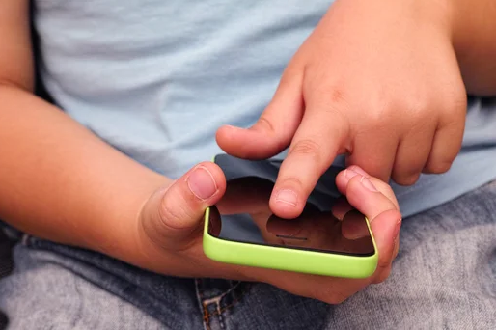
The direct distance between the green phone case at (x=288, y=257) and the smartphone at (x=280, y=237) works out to 1.0 inches.
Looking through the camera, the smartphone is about 12.3 inches away.
